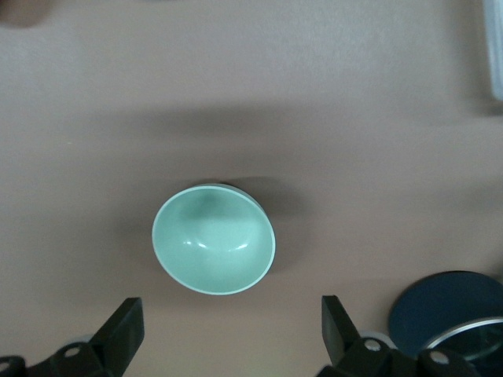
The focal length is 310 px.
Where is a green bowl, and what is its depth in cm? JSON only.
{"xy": [214, 239], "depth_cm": 37.9}
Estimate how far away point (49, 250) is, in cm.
41.3
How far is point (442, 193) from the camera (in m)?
0.337
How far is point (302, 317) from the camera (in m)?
0.417
